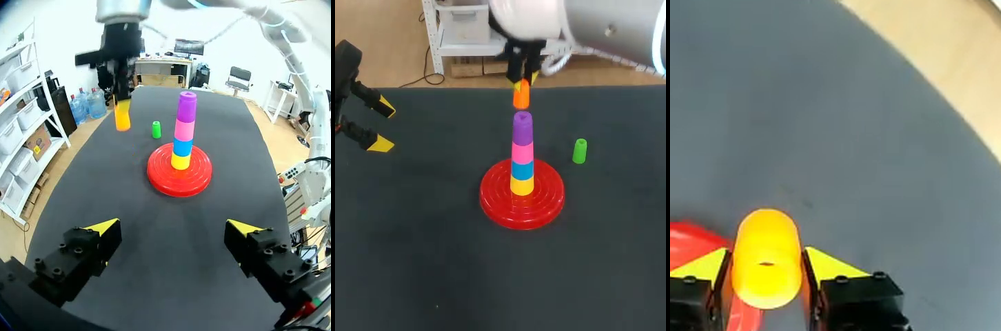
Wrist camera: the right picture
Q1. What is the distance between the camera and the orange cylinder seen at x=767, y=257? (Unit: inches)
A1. 4.0

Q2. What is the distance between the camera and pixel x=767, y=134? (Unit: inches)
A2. 10.5

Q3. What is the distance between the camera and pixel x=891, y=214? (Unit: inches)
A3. 11.7

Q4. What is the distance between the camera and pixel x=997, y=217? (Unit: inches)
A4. 13.1

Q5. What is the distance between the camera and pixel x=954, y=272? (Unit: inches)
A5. 12.5

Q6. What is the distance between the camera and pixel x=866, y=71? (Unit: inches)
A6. 11.4

